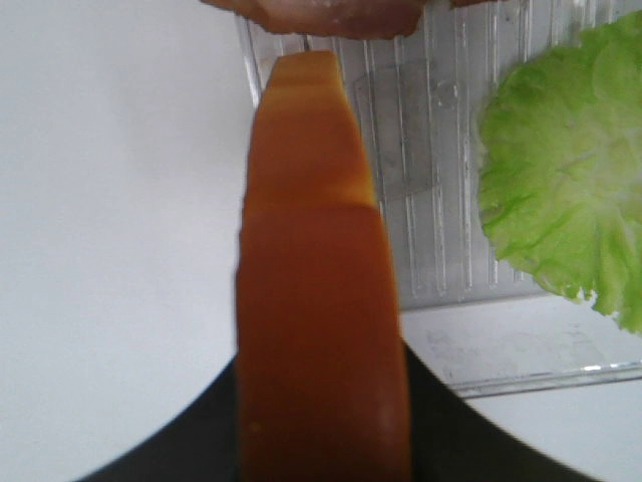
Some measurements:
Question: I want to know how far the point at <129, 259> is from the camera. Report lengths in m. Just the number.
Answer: 0.210

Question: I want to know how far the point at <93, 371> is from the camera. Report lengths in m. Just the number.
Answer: 0.232

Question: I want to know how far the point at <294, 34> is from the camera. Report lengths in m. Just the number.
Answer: 0.176

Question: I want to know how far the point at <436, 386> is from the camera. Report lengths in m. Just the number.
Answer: 0.085

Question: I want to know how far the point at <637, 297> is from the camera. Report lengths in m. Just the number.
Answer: 0.185

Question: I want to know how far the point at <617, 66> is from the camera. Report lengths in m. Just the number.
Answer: 0.168

